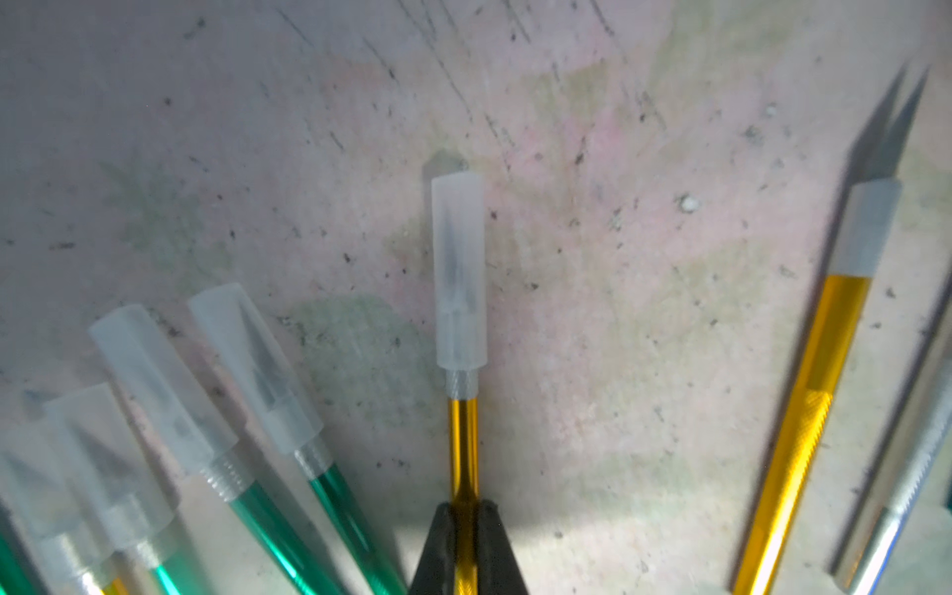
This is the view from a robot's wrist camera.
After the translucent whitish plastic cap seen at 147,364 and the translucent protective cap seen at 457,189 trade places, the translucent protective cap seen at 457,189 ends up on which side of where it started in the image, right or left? left
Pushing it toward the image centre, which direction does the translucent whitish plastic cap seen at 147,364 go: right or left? right
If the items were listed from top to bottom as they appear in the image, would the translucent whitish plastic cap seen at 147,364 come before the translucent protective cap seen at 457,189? no
